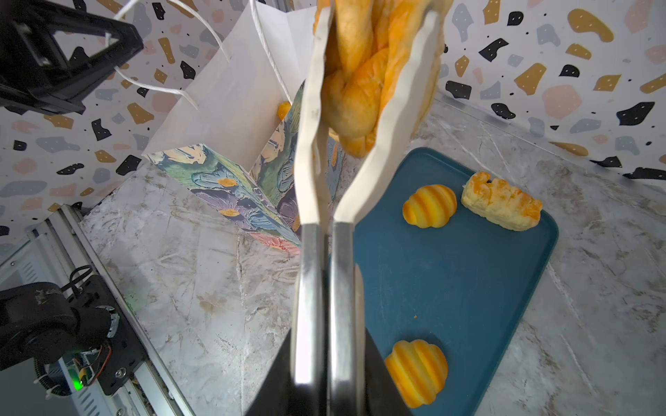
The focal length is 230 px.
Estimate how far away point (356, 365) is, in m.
0.063
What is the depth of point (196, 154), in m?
0.202
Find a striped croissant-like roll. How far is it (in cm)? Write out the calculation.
Position in the image: (428, 208)
Edge pixels: (428, 185), (430, 226)
Apparent size = √((430 - 428)² + (226 - 185)²) = 41 px
Actual size ≈ 6.4 cm
Distance = focal length · actual size / apparent size = 230 · 6.4 / 41 = 35.9 cm
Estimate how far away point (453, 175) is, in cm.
44.2
